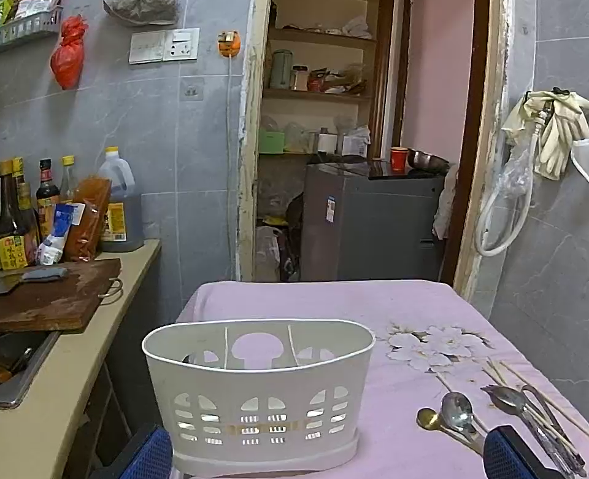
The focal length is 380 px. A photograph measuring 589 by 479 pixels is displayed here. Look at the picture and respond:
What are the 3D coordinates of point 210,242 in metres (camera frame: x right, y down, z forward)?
(-0.221, 0.003, 0.980)

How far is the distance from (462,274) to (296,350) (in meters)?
1.018

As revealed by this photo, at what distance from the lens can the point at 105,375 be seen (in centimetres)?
89.3

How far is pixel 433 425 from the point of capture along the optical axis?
1.135ft

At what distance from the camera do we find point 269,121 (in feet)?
7.143

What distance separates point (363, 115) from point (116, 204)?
1801mm

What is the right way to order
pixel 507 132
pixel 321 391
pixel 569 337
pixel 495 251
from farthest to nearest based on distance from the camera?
pixel 495 251, pixel 507 132, pixel 569 337, pixel 321 391

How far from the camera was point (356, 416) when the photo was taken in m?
0.305

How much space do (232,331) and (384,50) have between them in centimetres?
216.6

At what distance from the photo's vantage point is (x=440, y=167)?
4.855 feet

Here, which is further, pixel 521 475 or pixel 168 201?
pixel 168 201

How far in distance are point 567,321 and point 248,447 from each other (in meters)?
0.949

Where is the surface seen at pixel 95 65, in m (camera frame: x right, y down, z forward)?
(-0.498, -0.463, 0.787)

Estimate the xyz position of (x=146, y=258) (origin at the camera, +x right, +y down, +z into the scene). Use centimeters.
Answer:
(-33.5, 3.1, 81.0)

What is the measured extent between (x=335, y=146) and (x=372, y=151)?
218 mm

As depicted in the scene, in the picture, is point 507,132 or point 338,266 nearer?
point 507,132

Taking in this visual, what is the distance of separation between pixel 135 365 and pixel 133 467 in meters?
1.078

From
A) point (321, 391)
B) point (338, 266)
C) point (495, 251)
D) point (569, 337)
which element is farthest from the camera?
point (338, 266)

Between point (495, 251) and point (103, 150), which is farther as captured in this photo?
point (495, 251)

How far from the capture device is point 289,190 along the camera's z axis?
7.095 ft

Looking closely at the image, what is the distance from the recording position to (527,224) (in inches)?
39.69

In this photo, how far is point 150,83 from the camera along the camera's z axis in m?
0.832

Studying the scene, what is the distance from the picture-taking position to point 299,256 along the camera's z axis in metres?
1.943
